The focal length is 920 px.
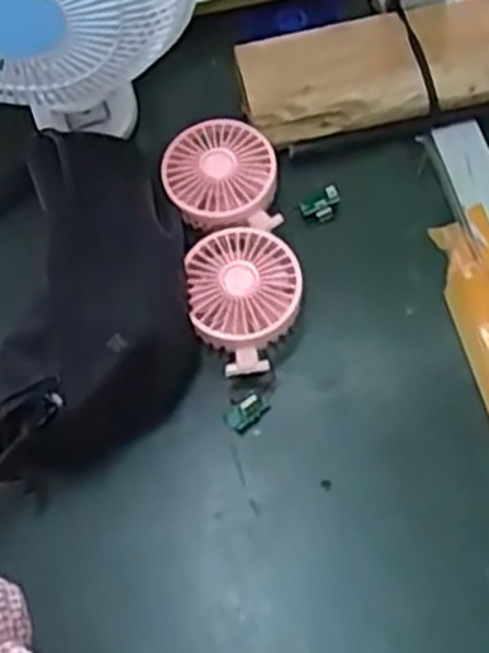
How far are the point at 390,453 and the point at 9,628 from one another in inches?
14.08

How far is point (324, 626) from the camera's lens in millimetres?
620

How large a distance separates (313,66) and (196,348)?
0.25m

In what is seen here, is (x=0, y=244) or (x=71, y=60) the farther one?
(x=0, y=244)

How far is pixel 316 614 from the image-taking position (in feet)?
2.04

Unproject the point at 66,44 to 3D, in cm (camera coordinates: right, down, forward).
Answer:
(-11.2, -17.6, 55.6)

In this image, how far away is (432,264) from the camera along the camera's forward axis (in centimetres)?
71.4

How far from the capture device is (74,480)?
0.66 meters

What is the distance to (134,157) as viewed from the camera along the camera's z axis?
0.73 metres

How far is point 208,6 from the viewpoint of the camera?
0.79 metres

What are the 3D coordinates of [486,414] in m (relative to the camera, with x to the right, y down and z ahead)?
(0.169, 0.059, 0.663)

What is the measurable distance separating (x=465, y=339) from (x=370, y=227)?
0.372 ft

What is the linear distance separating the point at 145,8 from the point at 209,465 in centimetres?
31.6

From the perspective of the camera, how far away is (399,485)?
64.7 cm

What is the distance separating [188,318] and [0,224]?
20.6 cm

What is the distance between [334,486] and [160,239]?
0.694 ft

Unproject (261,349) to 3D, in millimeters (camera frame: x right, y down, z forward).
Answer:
(12, 15, 670)

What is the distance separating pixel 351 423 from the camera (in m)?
0.67

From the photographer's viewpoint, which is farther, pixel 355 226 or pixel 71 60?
pixel 355 226

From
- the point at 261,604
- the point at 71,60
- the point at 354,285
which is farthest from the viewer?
the point at 354,285

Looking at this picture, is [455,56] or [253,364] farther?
[455,56]

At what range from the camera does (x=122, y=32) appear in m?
0.56

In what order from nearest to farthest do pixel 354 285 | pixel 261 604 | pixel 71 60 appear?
pixel 71 60 < pixel 261 604 < pixel 354 285
